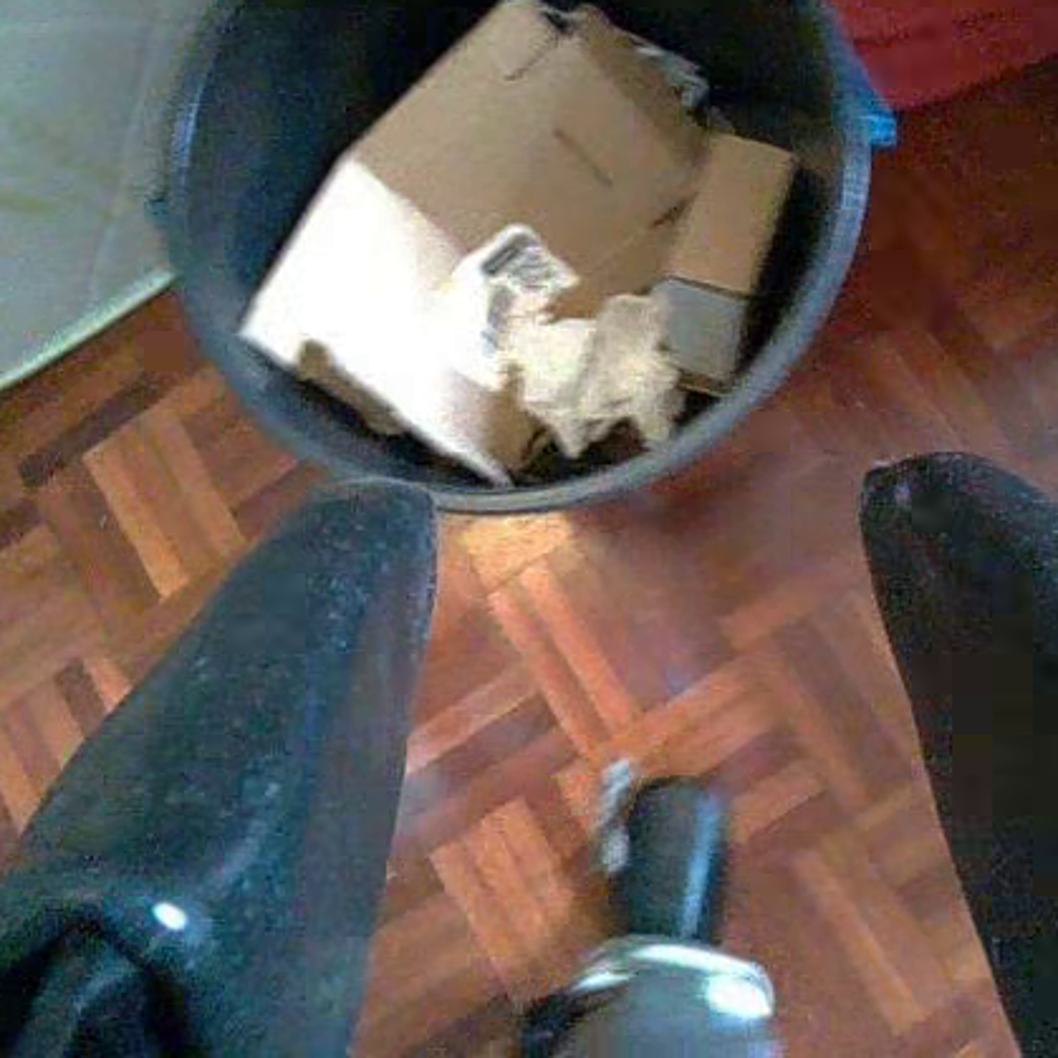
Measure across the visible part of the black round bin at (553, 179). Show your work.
Physical span ≈ 31.8 cm
Endpoints: (170, 179), (867, 179)
Span in the image = 867 - 170 = 697 px
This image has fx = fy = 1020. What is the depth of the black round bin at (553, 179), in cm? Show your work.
Depth = focal length · physical span / span in the image = 1020 · 31.8 / 697 = 46.5 cm
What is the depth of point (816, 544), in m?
0.66
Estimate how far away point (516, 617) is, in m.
0.68
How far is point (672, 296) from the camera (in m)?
0.49
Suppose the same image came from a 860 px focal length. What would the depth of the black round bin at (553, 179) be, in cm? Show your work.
Depth = focal length · physical span / span in the image = 860 · 31.8 / 697 = 39.2 cm
